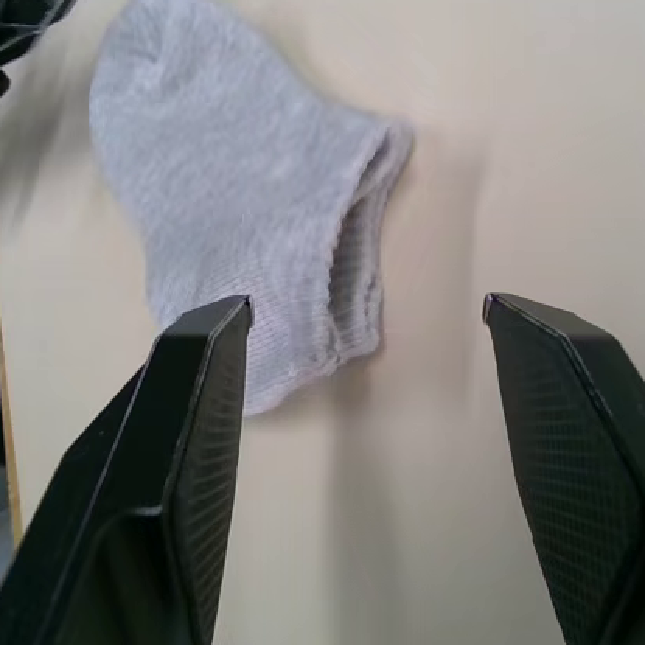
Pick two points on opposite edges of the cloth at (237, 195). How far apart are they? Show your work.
True size: about 8.5 cm
Edges: (158, 321), (306, 88)
Size in pixels = sqrt((306 - 158)^2 + (321 - 88)^2) = 276 px
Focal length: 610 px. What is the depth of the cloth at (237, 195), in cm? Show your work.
Distance = focal length * true size / size in pixels = 610 * 8.5 / 276 = 18.8 cm
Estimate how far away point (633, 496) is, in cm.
5.8
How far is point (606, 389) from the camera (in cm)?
6.6
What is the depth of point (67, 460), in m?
0.064
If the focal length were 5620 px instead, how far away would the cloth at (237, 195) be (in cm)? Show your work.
Distance = focal length * true size / size in pixels = 5620 * 8.5 / 276 = 173.1 cm
